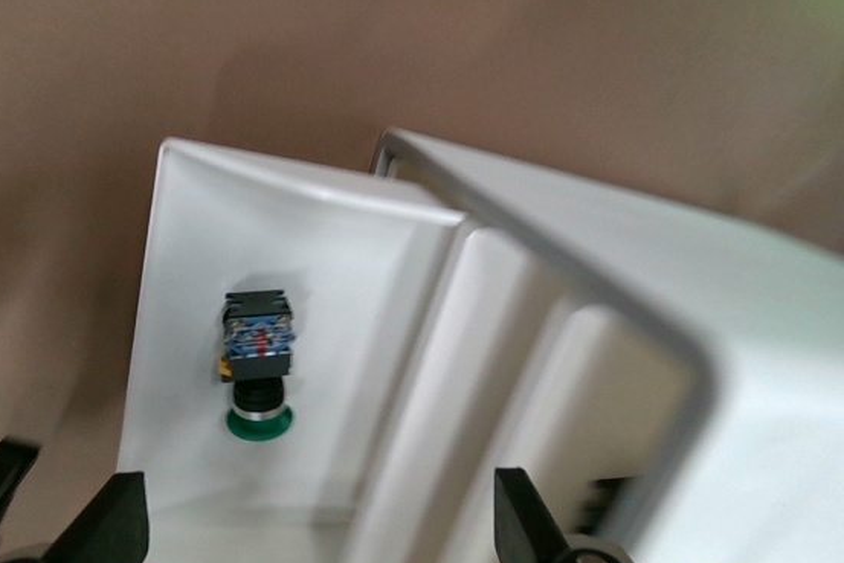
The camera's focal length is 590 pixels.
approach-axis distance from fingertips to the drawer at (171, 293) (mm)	146
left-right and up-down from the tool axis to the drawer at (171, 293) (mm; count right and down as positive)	-85, -28
